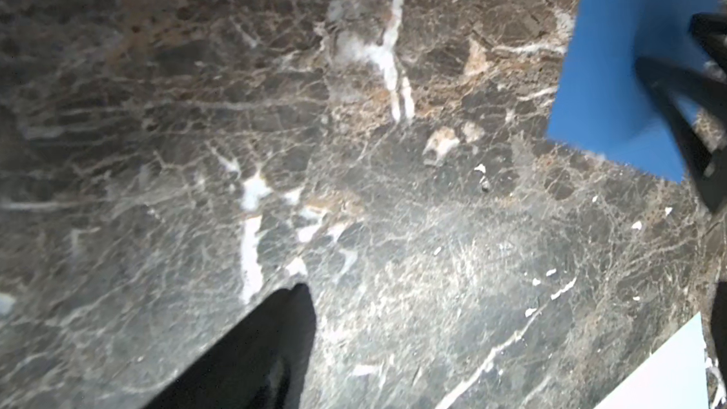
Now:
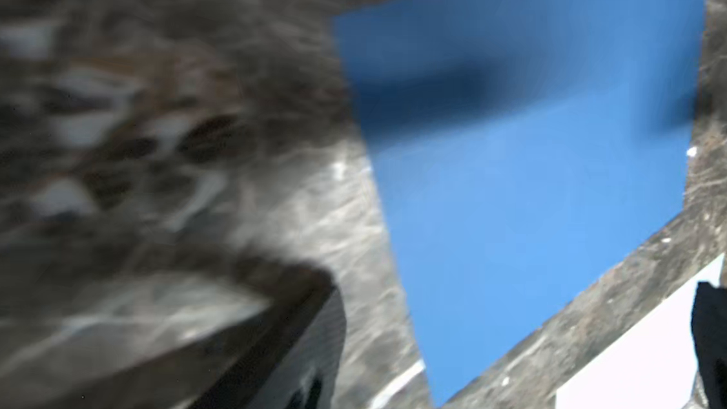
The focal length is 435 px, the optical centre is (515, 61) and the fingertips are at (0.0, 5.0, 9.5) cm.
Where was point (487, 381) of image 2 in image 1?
out of view
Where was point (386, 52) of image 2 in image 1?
[426, 182]
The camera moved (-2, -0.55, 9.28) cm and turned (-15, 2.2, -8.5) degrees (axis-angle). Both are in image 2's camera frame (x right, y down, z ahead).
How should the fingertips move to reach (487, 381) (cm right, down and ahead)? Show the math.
Match in image 1: out of view, so can't triangulate
Estimated depth ~ 14.3 cm
Right of the camera ~ -0.9 cm
Down from the camera ~ 9.9 cm
From the fingertips = (right, down, depth) - fingertips = (-0.9, 9.9, 14.3) - (0.0, 5.0, 9.5) = (-0.9, 4.9, 4.8) cm
Between the fingers? no
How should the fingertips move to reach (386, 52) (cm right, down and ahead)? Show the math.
Match in image 1: (426, 182)
Lens distortion: small, but non-square pixels can throw off triangulation
Estimated depth ~ 8.7 cm
Right of the camera = (x - centre x) * depth / focal length = (386 - 515) * 8.7 / 435 = -2.6 cm
Down from the camera = (y - centre y) * depth / focal length = (52 - 61) * 8.7 / 435 = -0.2 cm
From the fingertips = (right, down, depth) - fingertips = (-2.6, -0.2, 8.7) - (0.0, 5.0, 9.5) = (-2.6, -5.2, -0.8) cm
Between the fingers? no
